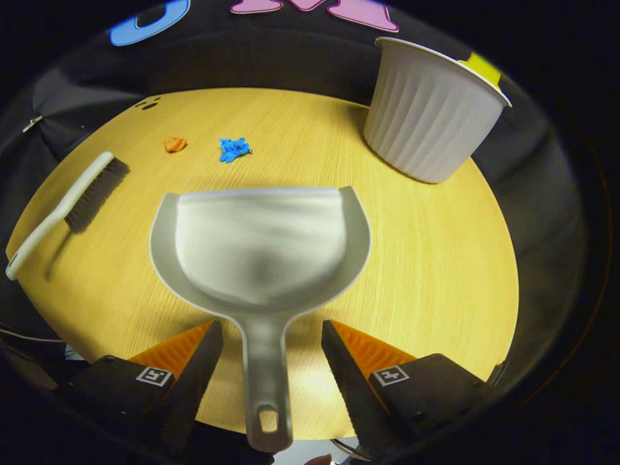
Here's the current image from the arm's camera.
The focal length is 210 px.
[request] Who's closer to the camera, the blue scrap at pixel 232,148 or the white dustpan at pixel 261,243? Answer in a sentence.
[reply] Between the blue scrap at pixel 232,148 and the white dustpan at pixel 261,243, the lens is nearest to the white dustpan.
[request] Who's closer to the camera, the yellow wooden table at pixel 426,258 or point 352,363? Answer in a sentence.
[reply] Between the yellow wooden table at pixel 426,258 and point 352,363, the lens is nearest to point 352,363.
[request] Who's closer to the camera, point 191,248 or the orange scrap at pixel 174,143? Answer in a sentence.
[reply] Between point 191,248 and the orange scrap at pixel 174,143, the lens is nearest to point 191,248.
